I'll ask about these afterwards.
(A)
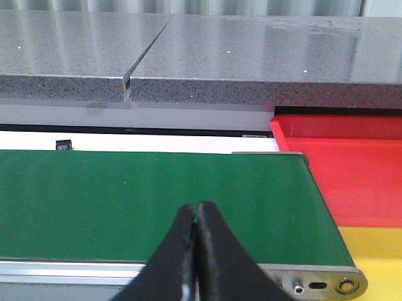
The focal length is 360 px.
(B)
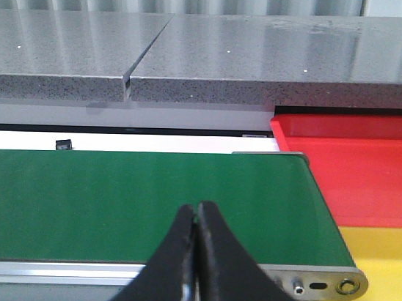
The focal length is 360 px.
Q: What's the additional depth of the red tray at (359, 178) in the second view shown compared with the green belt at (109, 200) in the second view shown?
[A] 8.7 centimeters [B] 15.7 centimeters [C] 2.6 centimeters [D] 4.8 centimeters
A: B
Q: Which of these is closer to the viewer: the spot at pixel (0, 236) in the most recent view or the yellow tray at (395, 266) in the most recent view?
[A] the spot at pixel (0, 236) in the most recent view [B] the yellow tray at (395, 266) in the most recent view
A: A
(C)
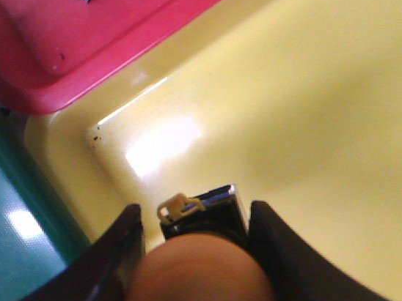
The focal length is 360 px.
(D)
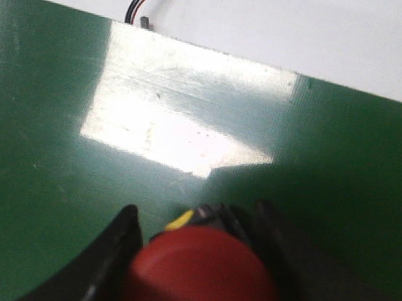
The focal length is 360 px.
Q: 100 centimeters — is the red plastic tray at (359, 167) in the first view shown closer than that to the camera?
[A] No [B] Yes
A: B
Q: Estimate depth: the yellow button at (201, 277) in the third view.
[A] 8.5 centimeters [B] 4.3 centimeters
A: A
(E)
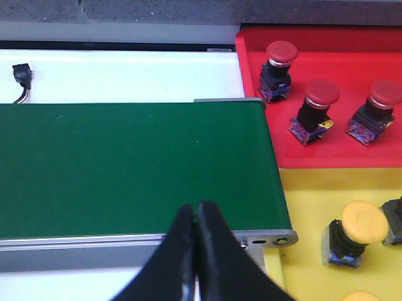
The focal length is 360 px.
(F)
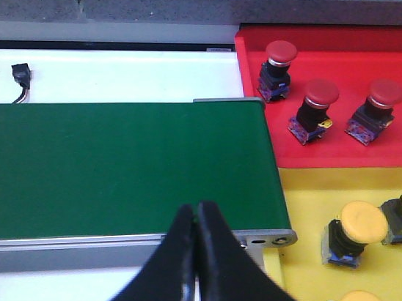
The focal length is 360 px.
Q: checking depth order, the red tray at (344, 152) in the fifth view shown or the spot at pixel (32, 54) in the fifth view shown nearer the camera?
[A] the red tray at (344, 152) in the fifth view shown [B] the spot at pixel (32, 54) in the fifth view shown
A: A
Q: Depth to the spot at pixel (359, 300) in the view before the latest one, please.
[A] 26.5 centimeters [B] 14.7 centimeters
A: A
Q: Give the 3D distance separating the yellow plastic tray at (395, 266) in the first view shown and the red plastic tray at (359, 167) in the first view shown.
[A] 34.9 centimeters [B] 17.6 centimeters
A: B
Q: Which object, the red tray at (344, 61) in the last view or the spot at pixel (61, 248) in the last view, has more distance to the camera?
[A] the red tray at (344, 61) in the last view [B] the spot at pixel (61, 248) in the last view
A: A
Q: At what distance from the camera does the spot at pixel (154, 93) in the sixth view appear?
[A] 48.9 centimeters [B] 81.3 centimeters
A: A
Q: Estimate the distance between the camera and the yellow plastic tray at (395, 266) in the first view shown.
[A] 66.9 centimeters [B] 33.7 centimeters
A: B
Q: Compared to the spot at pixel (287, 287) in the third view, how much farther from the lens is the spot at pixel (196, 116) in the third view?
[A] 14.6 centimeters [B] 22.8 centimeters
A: A
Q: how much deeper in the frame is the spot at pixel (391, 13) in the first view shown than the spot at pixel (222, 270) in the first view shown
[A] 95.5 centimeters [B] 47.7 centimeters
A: A
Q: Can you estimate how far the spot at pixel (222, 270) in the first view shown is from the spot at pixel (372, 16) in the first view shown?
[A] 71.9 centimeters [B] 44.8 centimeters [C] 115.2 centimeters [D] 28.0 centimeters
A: C
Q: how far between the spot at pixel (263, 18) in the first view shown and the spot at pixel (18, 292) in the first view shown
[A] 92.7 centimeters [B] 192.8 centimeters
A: A
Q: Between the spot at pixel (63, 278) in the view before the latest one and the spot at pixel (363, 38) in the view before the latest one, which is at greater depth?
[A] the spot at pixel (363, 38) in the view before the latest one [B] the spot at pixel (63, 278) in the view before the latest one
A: A
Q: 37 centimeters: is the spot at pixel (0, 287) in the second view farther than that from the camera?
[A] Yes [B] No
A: B
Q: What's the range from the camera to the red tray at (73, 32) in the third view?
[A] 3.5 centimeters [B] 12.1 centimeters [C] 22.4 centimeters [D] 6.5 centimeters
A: C
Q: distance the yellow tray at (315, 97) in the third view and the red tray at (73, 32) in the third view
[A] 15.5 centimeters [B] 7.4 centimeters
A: A
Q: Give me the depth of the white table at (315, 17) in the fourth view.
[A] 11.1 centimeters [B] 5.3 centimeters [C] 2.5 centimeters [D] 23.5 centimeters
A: D
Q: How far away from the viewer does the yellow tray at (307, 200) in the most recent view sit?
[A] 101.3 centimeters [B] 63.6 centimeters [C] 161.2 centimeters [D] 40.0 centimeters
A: D
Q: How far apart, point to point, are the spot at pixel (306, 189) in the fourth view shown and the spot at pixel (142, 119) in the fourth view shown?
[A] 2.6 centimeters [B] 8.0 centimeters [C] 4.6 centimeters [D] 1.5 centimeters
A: B
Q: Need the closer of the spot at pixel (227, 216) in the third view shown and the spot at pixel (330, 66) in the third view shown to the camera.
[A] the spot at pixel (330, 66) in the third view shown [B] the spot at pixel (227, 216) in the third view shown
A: B
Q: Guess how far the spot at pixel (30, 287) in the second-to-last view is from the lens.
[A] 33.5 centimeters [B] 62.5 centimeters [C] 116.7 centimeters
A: A
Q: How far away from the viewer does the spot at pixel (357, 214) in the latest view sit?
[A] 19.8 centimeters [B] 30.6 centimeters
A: B
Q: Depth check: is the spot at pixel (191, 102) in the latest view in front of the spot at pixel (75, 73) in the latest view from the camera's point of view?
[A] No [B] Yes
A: B
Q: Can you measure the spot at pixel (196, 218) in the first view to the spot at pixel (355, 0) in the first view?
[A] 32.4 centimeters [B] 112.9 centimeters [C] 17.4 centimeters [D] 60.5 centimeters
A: B
